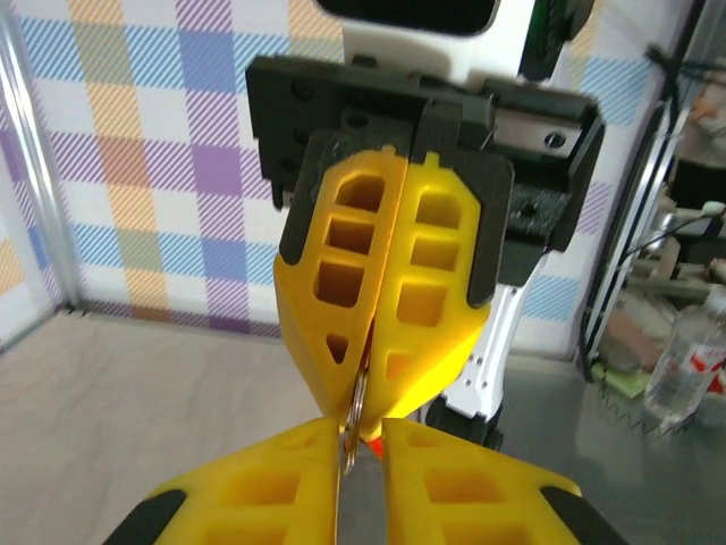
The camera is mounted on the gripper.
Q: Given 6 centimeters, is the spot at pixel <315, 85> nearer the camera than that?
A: No
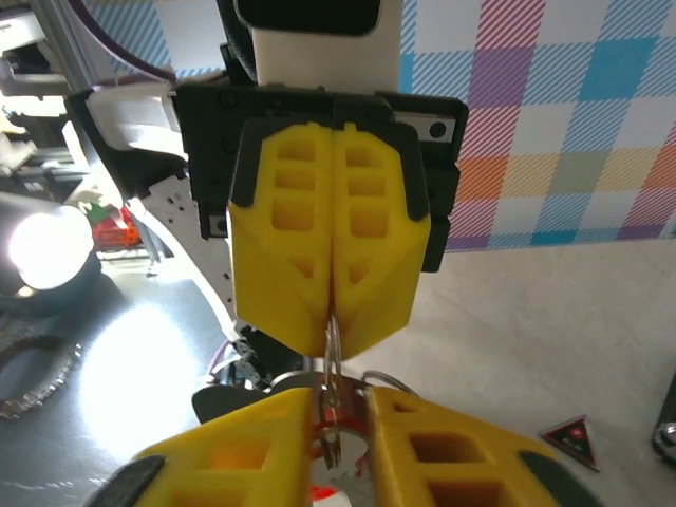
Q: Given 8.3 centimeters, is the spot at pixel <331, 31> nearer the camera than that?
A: No
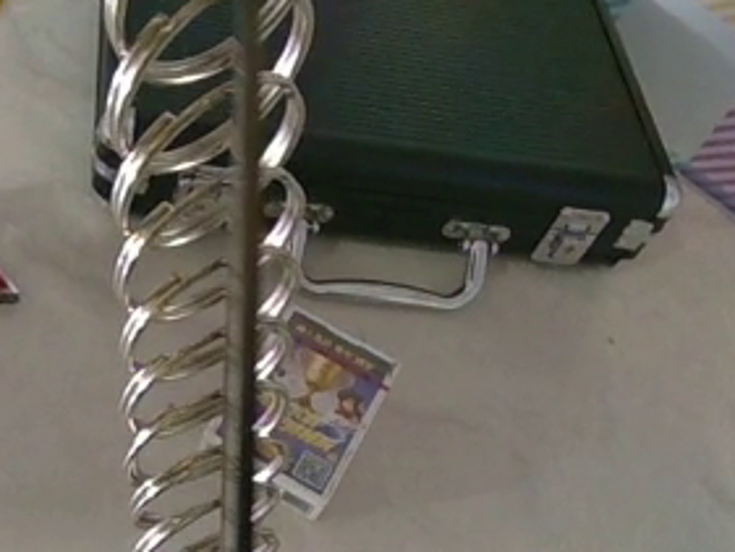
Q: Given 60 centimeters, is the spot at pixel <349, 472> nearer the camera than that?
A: Yes
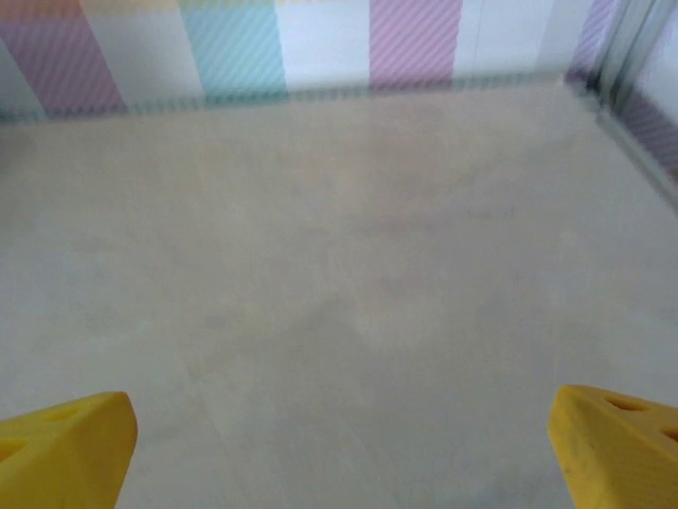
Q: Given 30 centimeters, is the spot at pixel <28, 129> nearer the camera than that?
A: No
